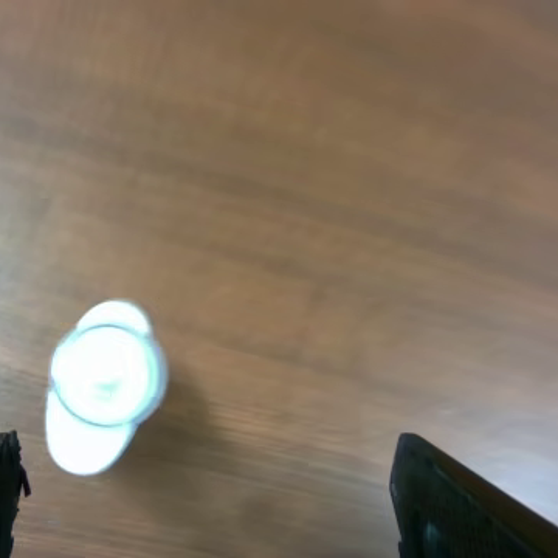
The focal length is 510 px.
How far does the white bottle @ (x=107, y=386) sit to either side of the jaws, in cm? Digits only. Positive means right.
-3.0
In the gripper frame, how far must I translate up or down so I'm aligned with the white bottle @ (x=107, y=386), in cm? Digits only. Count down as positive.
2.4
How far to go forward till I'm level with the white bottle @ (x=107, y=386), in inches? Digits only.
2.0
